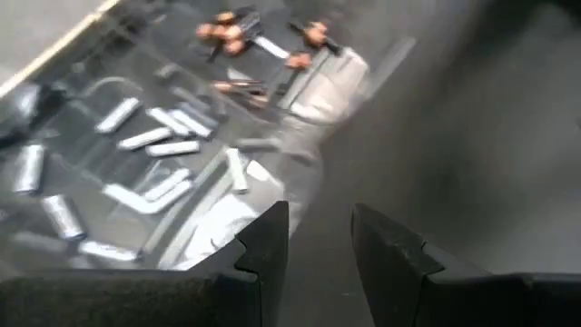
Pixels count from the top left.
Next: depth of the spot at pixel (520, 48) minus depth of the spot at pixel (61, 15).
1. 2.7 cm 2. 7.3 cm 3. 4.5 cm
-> 2
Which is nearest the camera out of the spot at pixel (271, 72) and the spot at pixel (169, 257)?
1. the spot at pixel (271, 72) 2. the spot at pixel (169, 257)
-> 2
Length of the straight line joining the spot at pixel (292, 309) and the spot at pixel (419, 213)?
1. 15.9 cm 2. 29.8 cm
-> 1
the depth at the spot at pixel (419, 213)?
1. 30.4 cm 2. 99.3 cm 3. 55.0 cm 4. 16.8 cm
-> 1
